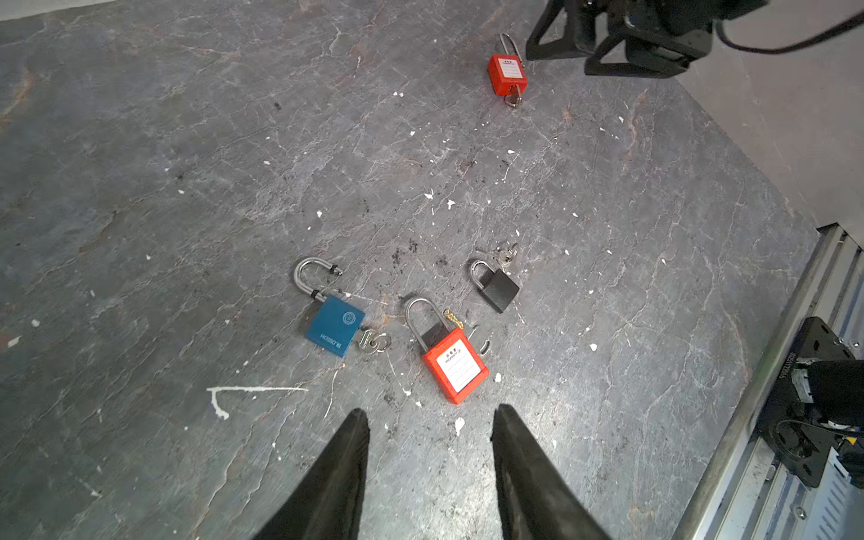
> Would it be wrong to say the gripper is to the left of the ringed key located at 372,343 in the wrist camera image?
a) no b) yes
b
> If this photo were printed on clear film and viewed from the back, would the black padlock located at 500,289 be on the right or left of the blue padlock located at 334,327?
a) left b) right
a
